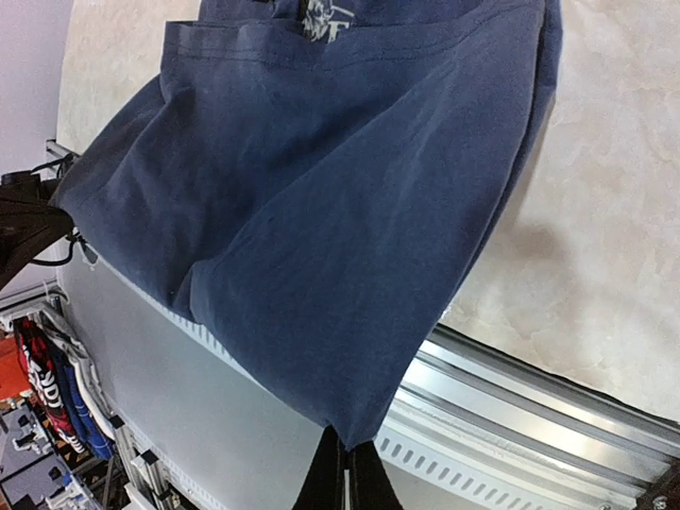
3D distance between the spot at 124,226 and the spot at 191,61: 14 cm
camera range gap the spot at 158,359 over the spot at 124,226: 22 cm
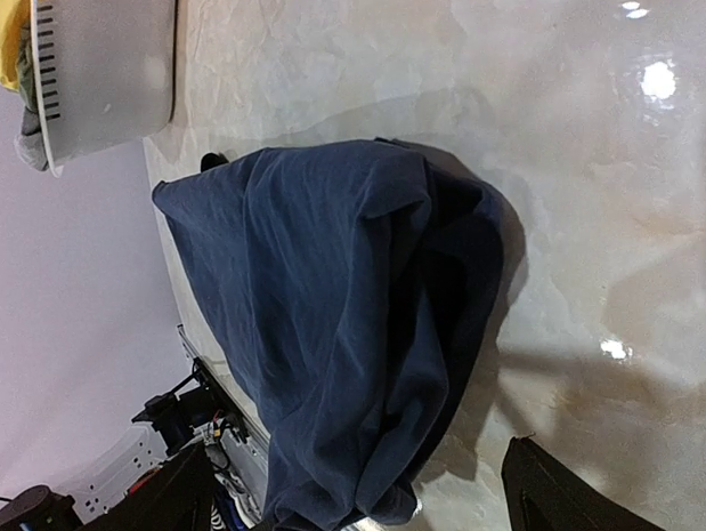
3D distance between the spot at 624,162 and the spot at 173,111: 44 cm
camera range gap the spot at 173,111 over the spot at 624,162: 30 cm
